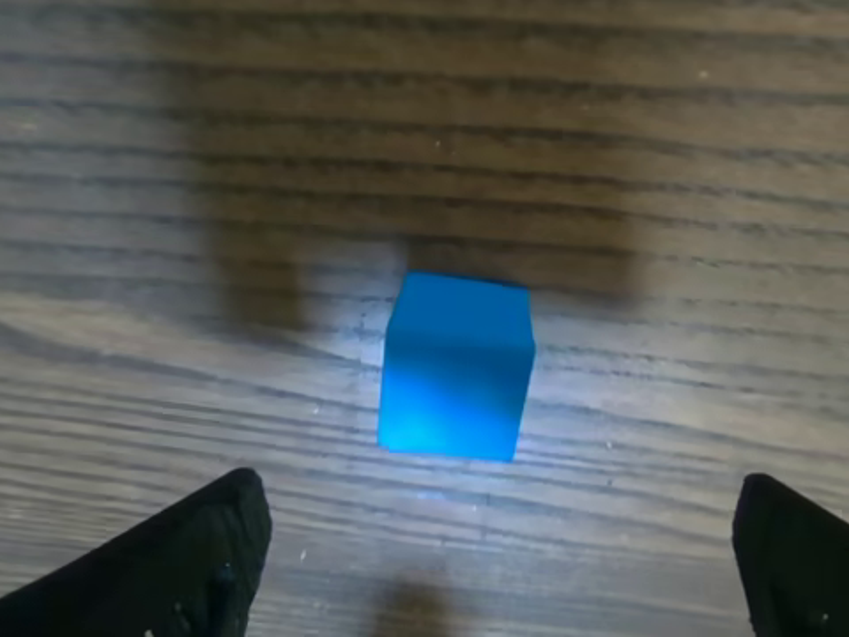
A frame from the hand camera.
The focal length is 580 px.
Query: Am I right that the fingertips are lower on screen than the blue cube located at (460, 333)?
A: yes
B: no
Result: A
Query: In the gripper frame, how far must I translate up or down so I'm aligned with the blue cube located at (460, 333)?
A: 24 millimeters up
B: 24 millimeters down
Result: A
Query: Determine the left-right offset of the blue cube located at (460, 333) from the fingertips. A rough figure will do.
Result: 8 millimeters to the left
